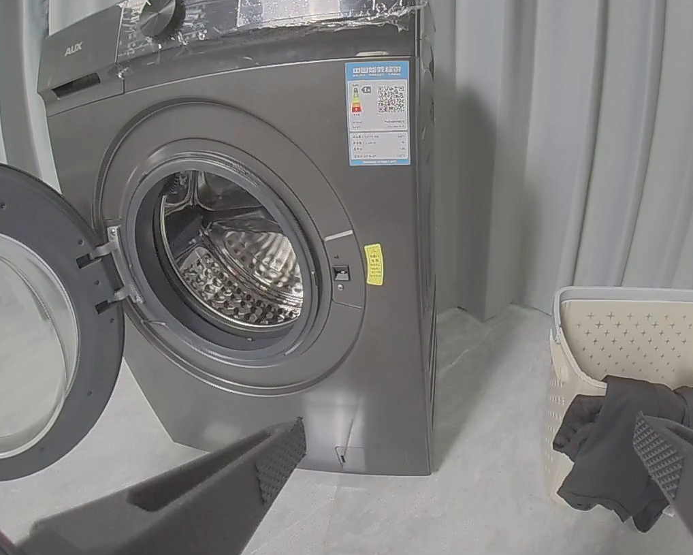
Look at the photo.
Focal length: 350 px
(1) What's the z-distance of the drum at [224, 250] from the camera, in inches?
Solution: Approximately 33.9 in
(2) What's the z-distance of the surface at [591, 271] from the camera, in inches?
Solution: Approximately 37.0 in
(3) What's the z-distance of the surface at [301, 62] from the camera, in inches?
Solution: Approximately 13.5 in
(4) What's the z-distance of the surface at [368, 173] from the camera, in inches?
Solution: Approximately 15.1 in
